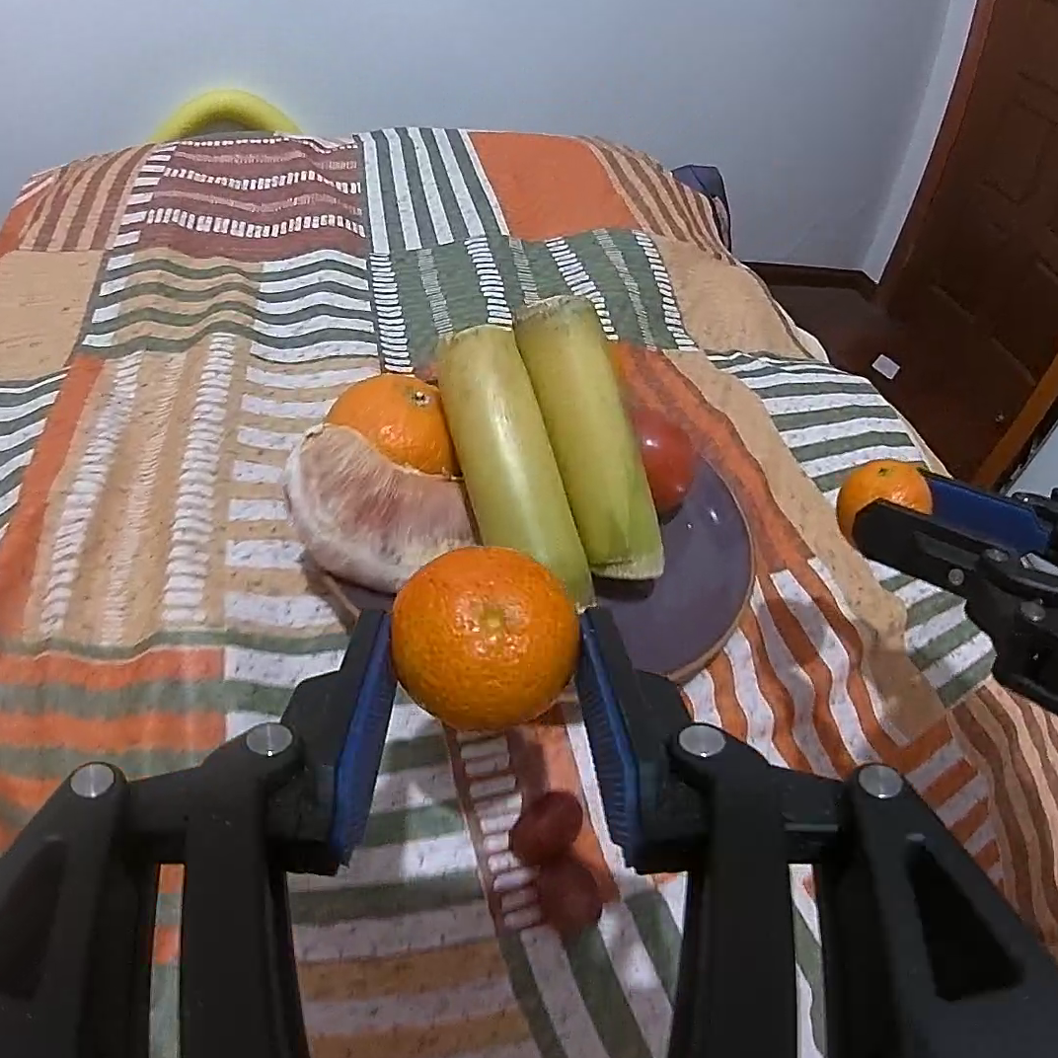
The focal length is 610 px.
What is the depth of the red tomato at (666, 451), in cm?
27.6
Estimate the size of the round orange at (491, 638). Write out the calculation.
True size ≈ 3.5 cm
Opposite edges: (392, 638), (578, 638)
Size in the image = 578 − 392 = 186 px
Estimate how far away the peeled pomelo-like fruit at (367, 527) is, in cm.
21.3
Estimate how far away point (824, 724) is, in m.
0.211
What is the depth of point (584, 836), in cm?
17.2
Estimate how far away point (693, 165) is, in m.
1.269
